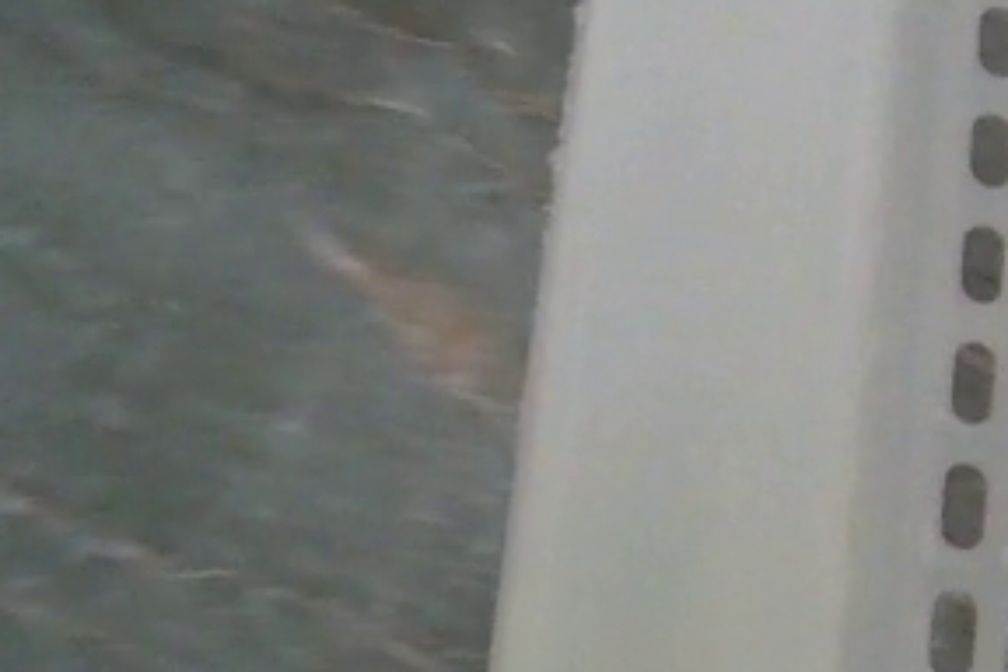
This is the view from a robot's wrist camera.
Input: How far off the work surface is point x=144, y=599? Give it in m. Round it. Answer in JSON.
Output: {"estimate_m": 0.00}
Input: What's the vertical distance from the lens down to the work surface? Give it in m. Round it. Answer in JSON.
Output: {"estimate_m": 0.18}
